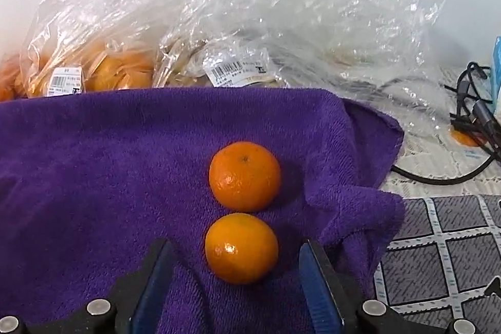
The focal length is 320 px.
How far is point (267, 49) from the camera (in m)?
0.246
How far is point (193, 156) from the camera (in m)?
0.218
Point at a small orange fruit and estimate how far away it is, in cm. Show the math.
Pixel: (245, 174)
Edge pixels: (209, 177), (280, 177)
Size in pixels = 280 - 209 = 71 px
Actual size: about 3.9 cm
Distance = focal length * actual size / size in pixels = 320 * 3.9 / 71 = 17.6 cm
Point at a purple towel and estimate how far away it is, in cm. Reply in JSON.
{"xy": [102, 174], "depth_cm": 21.4}
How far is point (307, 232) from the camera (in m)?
0.167
